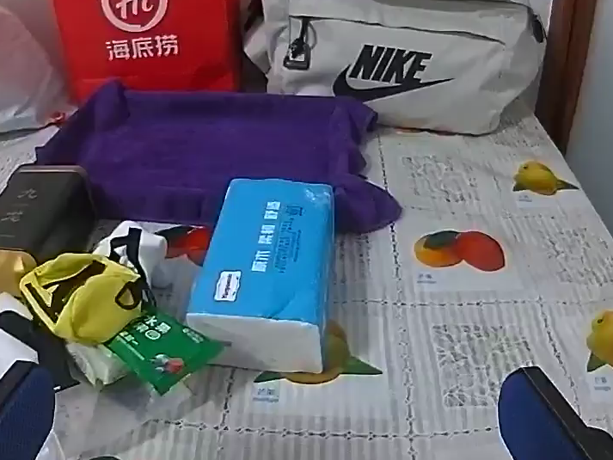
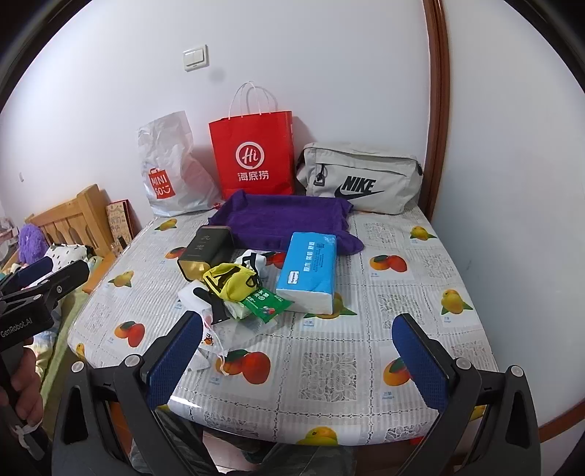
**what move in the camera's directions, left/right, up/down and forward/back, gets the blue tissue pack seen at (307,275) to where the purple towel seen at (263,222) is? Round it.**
11 cm to the left / 11 cm up / 24 cm forward

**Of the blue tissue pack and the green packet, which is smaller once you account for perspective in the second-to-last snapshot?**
The green packet

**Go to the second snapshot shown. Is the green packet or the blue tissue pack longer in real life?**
The blue tissue pack

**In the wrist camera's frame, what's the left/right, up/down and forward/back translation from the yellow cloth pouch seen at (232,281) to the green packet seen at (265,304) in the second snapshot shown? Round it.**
5 cm to the right / 3 cm down / 0 cm back

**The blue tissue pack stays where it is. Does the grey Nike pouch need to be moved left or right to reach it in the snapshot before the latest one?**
Left

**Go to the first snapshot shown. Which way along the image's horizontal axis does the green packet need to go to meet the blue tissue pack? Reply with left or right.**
Right

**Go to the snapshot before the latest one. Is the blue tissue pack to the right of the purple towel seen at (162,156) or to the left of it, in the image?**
Right

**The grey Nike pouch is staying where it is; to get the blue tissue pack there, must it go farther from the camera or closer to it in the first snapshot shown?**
Farther

